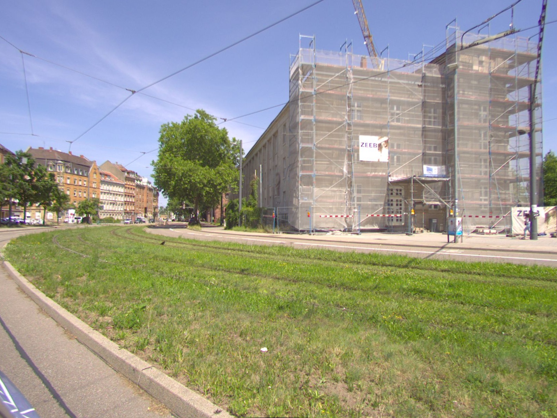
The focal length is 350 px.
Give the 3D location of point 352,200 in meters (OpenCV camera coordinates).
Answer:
(5.58, -0.59, 26.25)

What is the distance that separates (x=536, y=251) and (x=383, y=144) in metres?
15.0

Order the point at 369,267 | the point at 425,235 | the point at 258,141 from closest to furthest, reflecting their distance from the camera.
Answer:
the point at 369,267
the point at 425,235
the point at 258,141

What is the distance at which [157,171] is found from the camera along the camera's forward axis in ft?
157

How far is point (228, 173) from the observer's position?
49608 millimetres

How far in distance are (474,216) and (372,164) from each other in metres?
8.33

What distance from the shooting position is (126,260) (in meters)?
11.3

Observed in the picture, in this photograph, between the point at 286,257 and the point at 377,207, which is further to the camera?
the point at 377,207

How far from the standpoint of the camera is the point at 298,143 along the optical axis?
25512mm

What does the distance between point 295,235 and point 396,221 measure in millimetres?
9691

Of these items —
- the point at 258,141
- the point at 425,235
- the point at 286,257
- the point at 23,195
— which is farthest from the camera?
the point at 23,195

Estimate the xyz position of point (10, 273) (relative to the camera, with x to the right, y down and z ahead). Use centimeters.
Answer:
(-672, 158, 864)

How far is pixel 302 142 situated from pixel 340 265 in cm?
2023

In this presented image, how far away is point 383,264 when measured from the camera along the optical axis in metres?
10.7

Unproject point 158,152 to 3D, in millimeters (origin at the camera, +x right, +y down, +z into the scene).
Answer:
(-18255, -8415, 52608)

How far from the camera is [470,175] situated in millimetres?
27107

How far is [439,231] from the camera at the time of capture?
29714 mm

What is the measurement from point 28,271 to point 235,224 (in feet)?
89.6

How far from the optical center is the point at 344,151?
26.6 m

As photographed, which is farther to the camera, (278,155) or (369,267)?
(278,155)

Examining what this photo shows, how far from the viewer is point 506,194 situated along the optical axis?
29.5 metres

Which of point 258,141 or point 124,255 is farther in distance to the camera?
point 258,141

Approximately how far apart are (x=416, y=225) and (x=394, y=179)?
15.6ft
